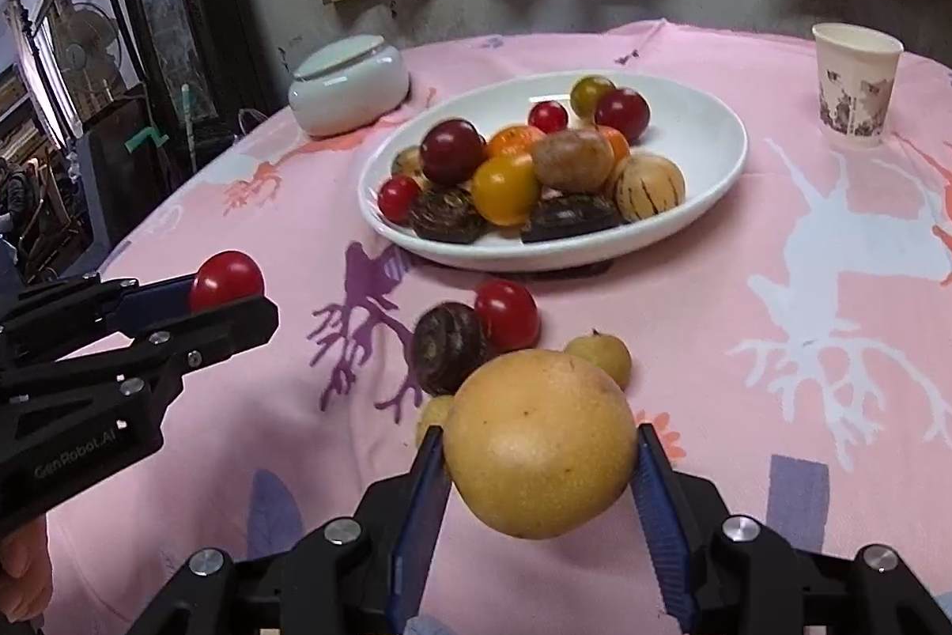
Tell me the distance between the camera and the large yellow-orange fruit. Approximately 0.096m
Does the large yellow-orange fruit measure wider than 0.025m across? Yes
